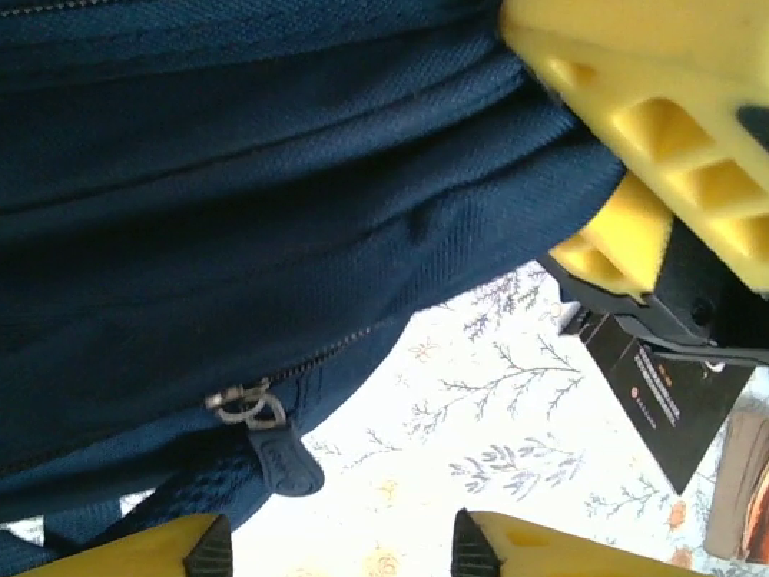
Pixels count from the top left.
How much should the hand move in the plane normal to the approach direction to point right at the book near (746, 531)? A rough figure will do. right: 29 cm, down: 23 cm
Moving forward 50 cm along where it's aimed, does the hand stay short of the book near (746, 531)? no
